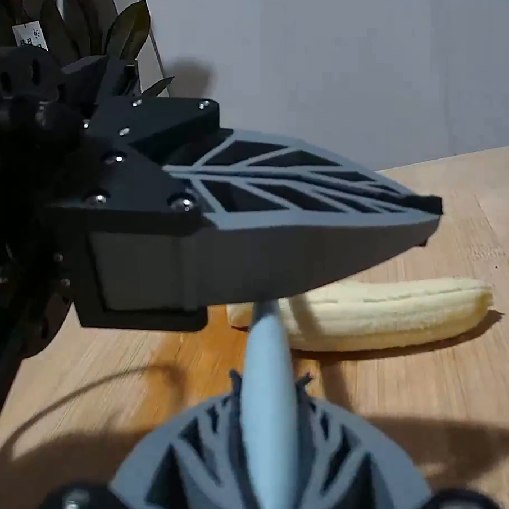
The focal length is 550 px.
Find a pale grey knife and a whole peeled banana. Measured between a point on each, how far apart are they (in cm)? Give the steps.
Pale grey knife: pixel (267, 385), depth ≈ 10.2 cm
Whole peeled banana: pixel (382, 314), depth ≈ 23.5 cm
Gap across the image ≈ 4.9 cm
Depth gap = 23.5 - 10.2 = 13.3 cm
Distance = √(gap across the image² + depth gap²) = √(4.9² + 13.3²) = 14.2 cm
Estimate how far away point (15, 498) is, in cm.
21.4
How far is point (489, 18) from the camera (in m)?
1.27
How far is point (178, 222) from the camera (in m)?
0.11
